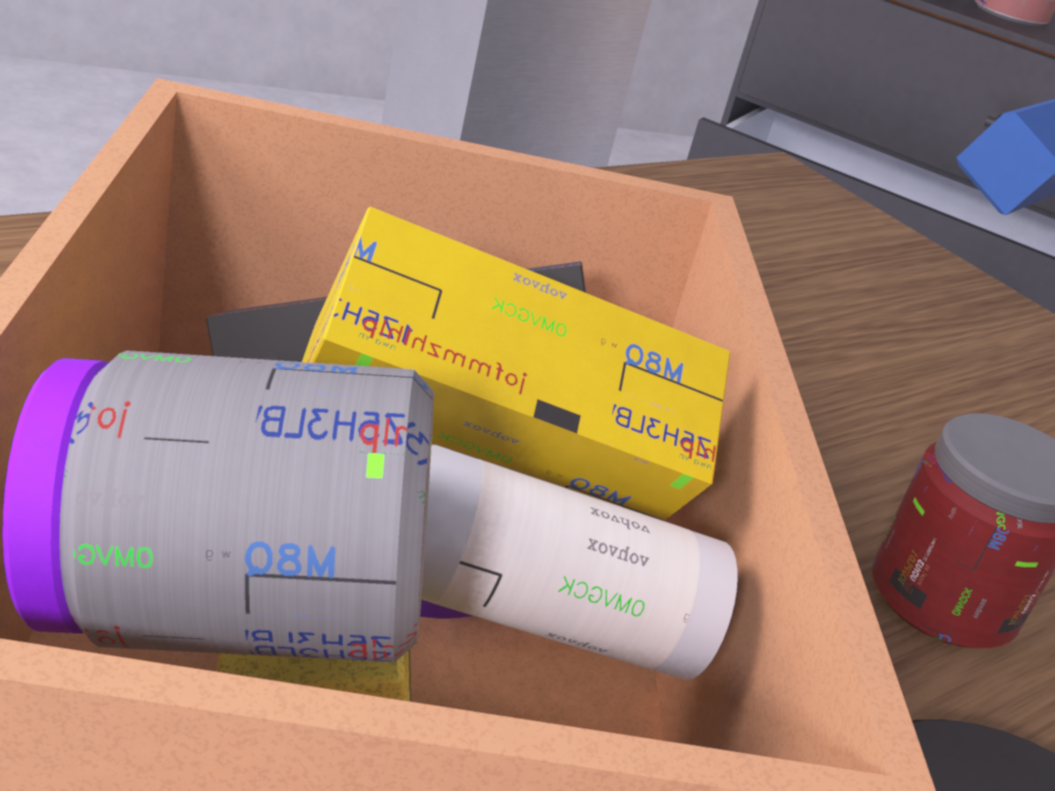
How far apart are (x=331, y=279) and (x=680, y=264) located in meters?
0.187

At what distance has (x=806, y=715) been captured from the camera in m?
0.393

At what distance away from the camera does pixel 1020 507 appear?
23.94 inches

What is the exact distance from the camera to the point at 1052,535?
0.616 meters

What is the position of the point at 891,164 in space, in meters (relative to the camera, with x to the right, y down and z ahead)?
(0.465, -0.295, 1.596)

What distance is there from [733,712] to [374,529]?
0.642ft

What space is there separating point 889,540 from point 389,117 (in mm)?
1385

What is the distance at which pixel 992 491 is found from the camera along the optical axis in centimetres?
61.1

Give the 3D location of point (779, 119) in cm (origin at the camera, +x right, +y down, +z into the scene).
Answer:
(33.2, -36.4, 164.8)

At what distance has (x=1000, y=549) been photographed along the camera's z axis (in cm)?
61.8

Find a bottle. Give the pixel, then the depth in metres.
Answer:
(574, 568), 0.428 metres

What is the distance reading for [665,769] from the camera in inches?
12.39

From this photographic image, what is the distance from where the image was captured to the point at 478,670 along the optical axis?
56.4cm

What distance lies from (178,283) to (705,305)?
28.2 cm

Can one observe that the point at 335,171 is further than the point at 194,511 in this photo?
Yes

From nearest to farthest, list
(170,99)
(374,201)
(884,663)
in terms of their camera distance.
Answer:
(884,663), (170,99), (374,201)

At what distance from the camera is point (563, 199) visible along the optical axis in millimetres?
645

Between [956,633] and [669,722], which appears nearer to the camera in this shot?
[669,722]
